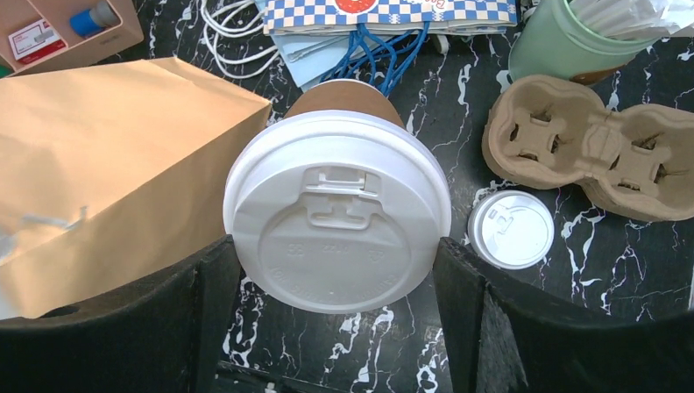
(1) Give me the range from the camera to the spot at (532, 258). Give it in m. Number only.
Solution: 0.411
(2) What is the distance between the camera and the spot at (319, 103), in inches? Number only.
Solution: 6.9
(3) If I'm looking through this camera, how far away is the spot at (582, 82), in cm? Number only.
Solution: 38.5
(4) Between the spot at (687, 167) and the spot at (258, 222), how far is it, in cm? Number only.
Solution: 43.8
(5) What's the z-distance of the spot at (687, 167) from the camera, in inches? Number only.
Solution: 14.4
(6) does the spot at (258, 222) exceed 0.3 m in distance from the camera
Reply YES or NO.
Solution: NO
